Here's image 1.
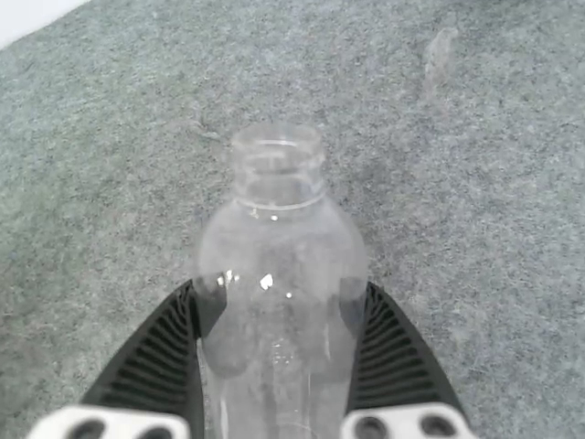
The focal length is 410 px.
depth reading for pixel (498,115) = 10.8 inches
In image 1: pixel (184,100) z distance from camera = 12.3 inches
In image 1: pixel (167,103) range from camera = 12.3 inches
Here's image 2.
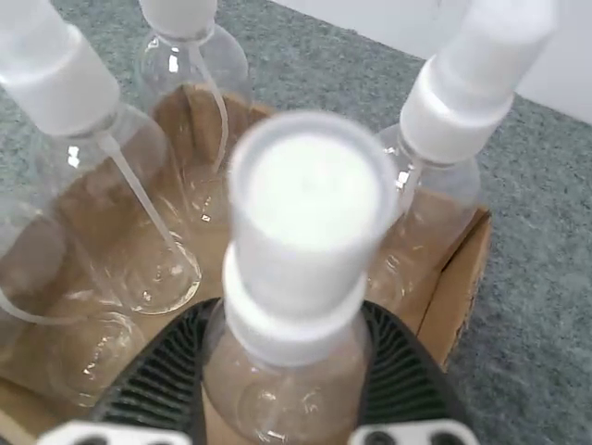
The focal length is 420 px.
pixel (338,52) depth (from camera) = 14.9 inches
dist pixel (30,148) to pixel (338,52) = 10.2 inches
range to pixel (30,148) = 11.5 inches
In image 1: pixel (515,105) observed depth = 10.9 inches
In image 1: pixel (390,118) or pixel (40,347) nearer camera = Pixel (40,347)
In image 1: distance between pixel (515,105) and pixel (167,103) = 9.8 inches
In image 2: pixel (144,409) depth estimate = 3.2 inches
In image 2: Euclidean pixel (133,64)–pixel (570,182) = 14.0 inches
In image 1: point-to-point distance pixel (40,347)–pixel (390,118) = 10.3 inches
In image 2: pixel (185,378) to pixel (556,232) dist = 10.1 inches
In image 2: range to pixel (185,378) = 3.6 inches
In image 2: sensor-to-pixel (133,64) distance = 14.2 inches
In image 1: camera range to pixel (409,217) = 9.8 inches
